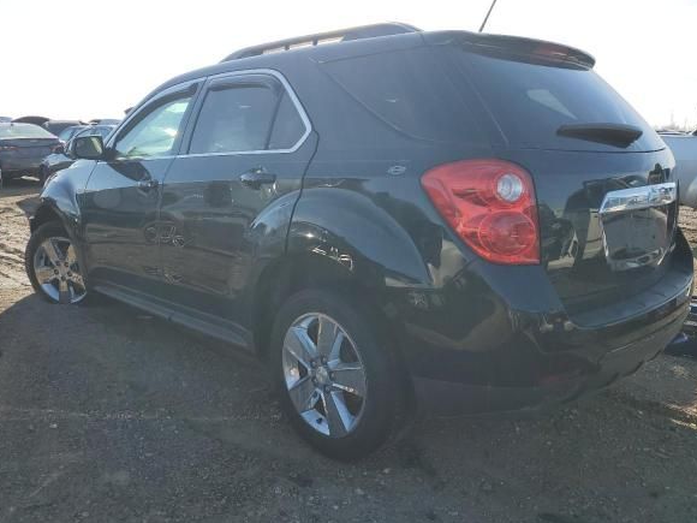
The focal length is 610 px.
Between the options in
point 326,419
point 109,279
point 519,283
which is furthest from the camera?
point 109,279

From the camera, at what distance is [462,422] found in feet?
10.2

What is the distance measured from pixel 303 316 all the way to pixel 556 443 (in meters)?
1.37

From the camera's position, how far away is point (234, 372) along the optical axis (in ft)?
12.3

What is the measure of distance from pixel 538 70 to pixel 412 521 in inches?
77.6

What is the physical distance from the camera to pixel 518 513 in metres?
2.42

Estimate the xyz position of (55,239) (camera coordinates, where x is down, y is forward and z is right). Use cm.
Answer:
(-17, 481, -228)

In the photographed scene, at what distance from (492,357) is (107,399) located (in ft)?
7.28

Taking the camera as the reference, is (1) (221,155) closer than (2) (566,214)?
No

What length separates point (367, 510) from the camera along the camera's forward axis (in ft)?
8.01

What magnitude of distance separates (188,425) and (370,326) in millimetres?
1244

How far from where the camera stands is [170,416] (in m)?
3.18

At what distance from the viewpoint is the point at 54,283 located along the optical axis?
4970mm

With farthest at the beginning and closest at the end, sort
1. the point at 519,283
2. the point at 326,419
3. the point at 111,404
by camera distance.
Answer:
the point at 111,404, the point at 326,419, the point at 519,283

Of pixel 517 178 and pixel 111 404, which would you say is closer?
pixel 517 178

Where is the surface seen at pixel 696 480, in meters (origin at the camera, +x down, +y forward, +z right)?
(0.94, 2.62, 1.50)

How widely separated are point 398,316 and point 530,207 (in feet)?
2.05

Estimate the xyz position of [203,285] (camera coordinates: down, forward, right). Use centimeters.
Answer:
(13, 327, -77)

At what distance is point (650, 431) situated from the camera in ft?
9.92

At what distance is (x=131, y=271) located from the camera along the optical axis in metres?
3.88

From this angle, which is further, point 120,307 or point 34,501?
point 120,307

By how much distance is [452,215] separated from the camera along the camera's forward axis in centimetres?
217

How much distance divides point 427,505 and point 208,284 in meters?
1.56
